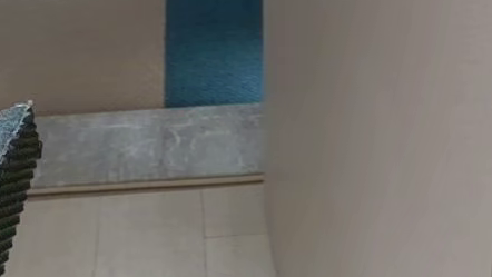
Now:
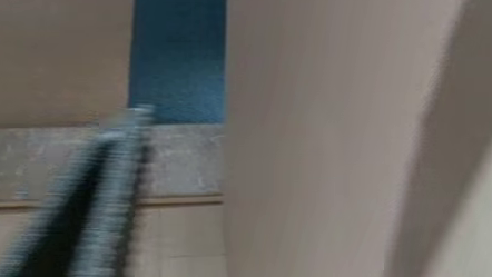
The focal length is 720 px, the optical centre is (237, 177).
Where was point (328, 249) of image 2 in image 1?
[385, 213]
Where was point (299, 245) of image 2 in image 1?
[352, 212]
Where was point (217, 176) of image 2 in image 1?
[257, 155]
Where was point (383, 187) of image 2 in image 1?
[445, 142]
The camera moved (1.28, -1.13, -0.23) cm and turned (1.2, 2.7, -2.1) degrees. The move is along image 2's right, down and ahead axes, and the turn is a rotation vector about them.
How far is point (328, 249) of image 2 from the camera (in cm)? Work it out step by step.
Same point in image 1: (385, 213)
Lens distortion: small
With the camera's turn undone = (385, 213) rotated by (-1.2, -2.7, 2.1) degrees = (348, 233)
Shift in x = 348 - 328 = 20 px
Pixels from centre = 348 - 237 = 111 px
Depth = (focal length * move right - pixels from centre * move ahead) / shift = (720 * 1.28 - 111 * (-0.23)) / 20 = (921.6 - (-25.53)) / 20 = 947.13 / 20 = 47.4 cm
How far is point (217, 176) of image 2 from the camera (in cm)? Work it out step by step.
Same point in image 1: (257, 155)
Lens distortion: small
With the camera's turn undone = (257, 155) rotated by (-1.2, -2.7, 2.1) degrees = (224, 170)
Shift in x = 224 - 217 = 7 px, too small to triangulate
Depth by eye ≈ 144.7 cm
